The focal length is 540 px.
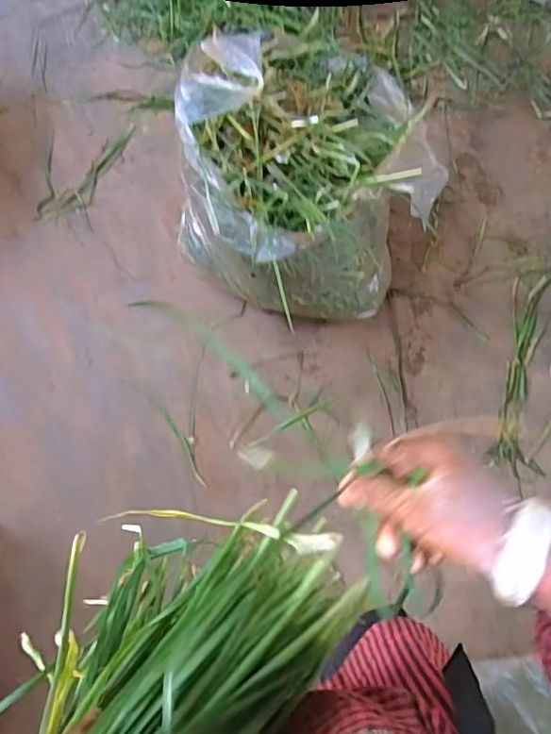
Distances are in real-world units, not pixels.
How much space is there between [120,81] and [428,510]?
1807 mm

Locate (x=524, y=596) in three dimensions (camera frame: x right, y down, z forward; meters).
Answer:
(0.142, 0.132, 0.309)

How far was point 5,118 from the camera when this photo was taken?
1.690 metres

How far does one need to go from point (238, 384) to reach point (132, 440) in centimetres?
28.3

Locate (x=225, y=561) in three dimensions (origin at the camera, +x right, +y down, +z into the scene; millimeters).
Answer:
(-40, 157, 436)

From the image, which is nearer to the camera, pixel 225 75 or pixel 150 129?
pixel 225 75

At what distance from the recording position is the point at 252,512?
0.490 meters

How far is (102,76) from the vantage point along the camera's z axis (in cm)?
173.3

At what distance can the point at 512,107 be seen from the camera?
159.3 centimetres

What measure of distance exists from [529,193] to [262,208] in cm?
84.4

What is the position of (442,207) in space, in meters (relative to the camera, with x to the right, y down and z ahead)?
(0.462, -0.441, 1.487)

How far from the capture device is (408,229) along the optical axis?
4.739 feet

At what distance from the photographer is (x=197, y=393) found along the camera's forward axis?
1314 mm

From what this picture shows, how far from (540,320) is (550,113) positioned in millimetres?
670

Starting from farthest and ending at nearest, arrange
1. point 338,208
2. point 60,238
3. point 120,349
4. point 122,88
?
point 122,88, point 60,238, point 120,349, point 338,208

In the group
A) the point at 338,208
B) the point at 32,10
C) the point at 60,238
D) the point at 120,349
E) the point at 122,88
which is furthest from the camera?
the point at 32,10

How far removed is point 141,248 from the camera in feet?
4.829

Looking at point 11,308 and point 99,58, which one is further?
point 99,58

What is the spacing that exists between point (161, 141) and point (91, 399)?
820mm

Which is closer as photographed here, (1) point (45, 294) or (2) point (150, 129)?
(1) point (45, 294)

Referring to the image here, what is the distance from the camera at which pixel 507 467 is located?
1217mm

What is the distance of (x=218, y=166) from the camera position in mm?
1076

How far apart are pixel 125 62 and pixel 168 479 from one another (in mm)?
1367
